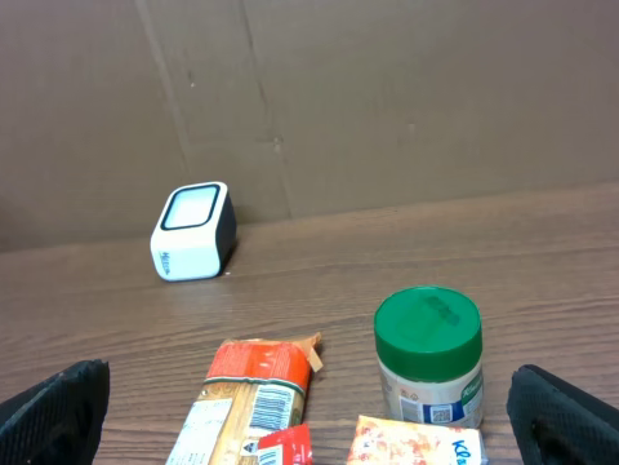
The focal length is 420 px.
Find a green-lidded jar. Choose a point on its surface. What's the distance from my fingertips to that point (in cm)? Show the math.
Where the fingertips would meet: pixel (310, 384), depth ≈ 9.5 cm
Green-lidded jar: pixel (427, 317), depth ≈ 26.2 cm
Ahead = object depth - fingertip depth = 26.2 - 9.5 = 16.7 cm
Right of the fingertips ≈ 7.3 cm
Down from the fingertips ≈ 1.9 cm
Distance = √(ahead² + right² + down²) = √(16.7² + 7.3² + 1.9²) = 18.3 cm
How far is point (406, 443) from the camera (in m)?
0.251
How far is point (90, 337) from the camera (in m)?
0.465
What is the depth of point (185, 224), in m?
0.537
